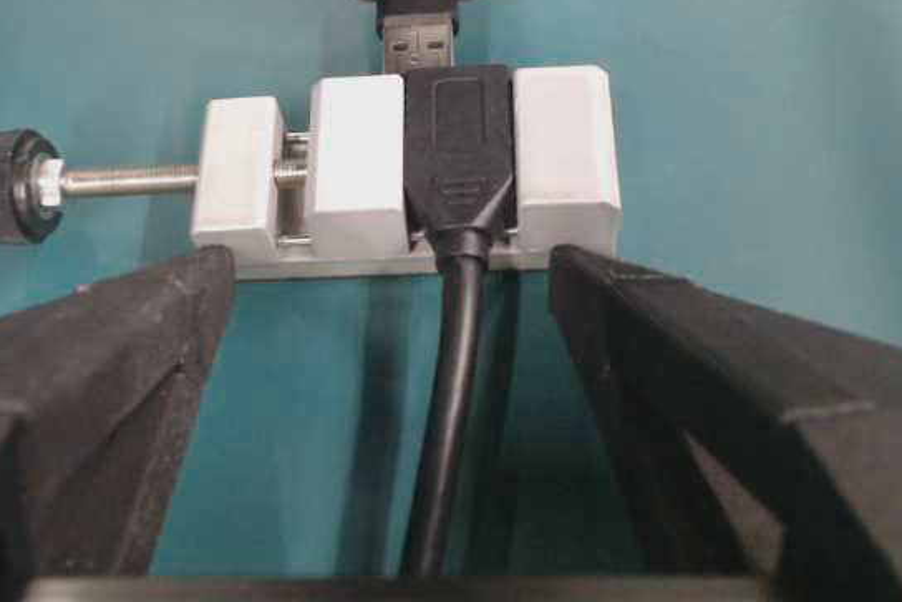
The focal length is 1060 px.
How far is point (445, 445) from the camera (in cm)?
14.1
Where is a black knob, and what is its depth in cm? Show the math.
Position in the image: (7, 213)
Edges: (14, 130), (14, 242)
Apparent span = 242 − 130 = 112 px
Physical span ≈ 1.9 cm
Distance from the camera = focal length × physical span / apparent span = 1060 × 1.9 / 112 = 18.0 cm
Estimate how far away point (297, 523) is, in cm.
16.2
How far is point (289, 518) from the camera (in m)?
0.162
